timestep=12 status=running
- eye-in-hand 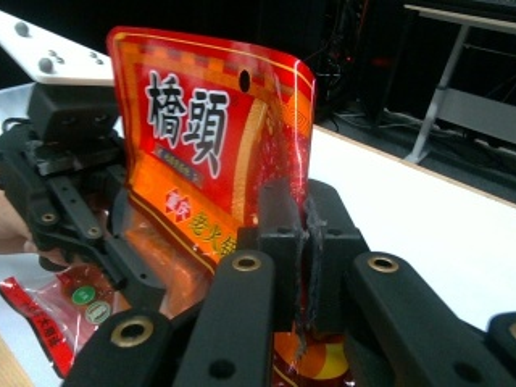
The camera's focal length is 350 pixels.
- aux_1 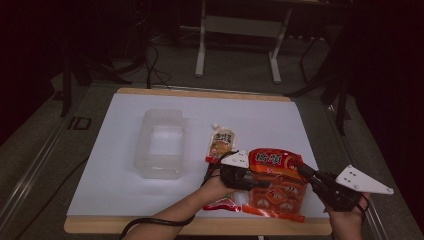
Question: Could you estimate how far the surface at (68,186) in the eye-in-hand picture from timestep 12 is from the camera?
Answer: 0.20 metres

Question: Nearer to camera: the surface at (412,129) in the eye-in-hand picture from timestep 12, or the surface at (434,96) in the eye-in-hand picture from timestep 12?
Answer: the surface at (434,96) in the eye-in-hand picture from timestep 12

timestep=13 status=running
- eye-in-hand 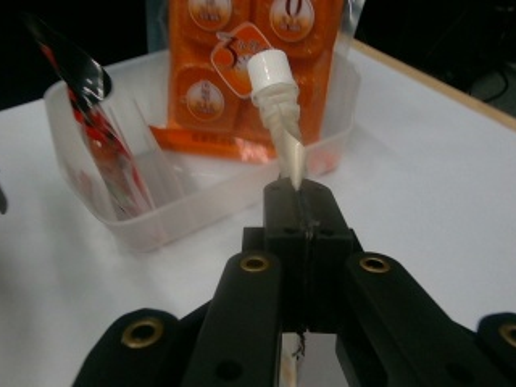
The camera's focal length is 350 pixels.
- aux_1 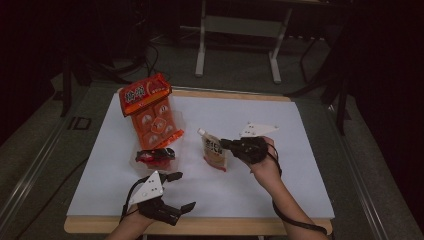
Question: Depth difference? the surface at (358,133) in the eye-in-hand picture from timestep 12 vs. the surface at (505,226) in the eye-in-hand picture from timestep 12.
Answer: 1.60 metres

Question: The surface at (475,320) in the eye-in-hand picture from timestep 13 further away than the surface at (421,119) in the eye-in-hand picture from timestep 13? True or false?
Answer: false

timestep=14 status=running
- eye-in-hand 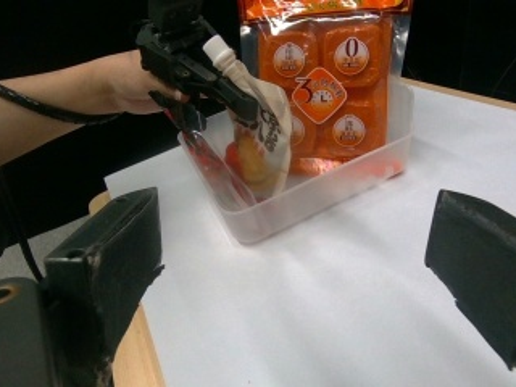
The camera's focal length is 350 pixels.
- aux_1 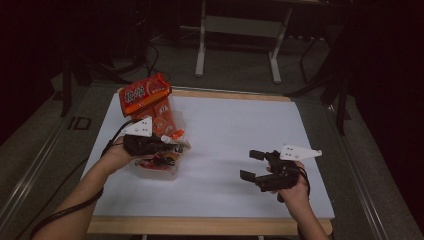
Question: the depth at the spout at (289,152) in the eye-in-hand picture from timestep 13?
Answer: 0.11 metres

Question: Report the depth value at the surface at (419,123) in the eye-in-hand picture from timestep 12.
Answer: 2.02 metres

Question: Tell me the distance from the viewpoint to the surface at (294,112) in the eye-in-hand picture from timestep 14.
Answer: 0.41 metres

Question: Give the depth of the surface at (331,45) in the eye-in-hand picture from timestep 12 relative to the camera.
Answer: 1.87 metres

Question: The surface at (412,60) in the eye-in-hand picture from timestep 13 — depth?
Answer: 1.42 metres

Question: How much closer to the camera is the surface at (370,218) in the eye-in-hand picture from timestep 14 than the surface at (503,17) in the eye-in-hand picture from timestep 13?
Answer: 1.06 metres

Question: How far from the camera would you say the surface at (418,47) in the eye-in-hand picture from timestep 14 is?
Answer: 1.48 metres

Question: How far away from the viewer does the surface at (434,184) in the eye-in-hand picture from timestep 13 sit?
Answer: 0.32 metres

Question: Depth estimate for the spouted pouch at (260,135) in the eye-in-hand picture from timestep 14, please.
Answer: 0.30 metres

